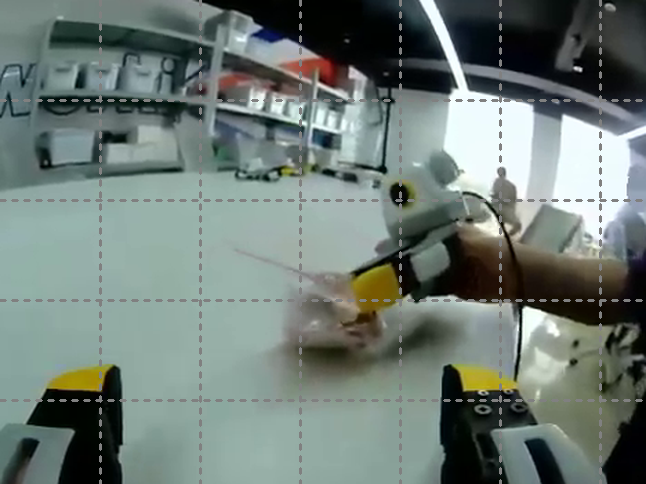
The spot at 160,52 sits 200.8 cm from the camera.
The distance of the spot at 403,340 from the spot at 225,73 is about 332.3 cm.
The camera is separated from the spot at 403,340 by 24.4 cm.
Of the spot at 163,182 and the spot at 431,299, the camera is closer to the spot at 431,299.
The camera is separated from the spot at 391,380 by 19.1 cm.
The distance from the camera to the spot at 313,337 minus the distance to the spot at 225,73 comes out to -251.4 cm.
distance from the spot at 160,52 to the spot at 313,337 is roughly 297.6 cm
